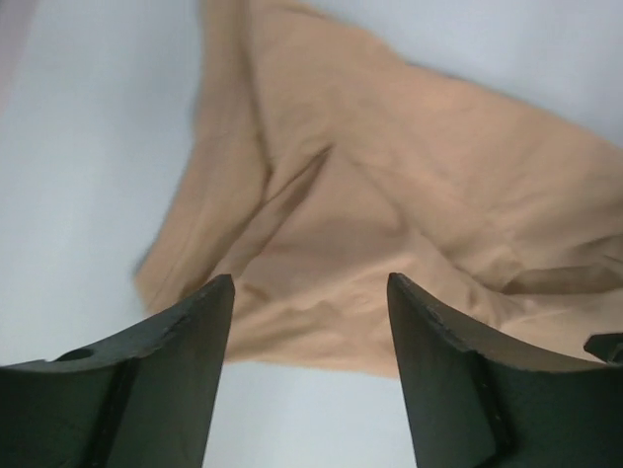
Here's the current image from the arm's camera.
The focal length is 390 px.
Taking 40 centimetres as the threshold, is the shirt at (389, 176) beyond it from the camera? no
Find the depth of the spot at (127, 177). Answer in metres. approx. 0.229 metres
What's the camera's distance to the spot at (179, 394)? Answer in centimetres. approx. 9.1 centimetres
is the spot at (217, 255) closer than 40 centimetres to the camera yes
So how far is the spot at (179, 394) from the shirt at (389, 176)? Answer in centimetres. approx. 19.6 centimetres
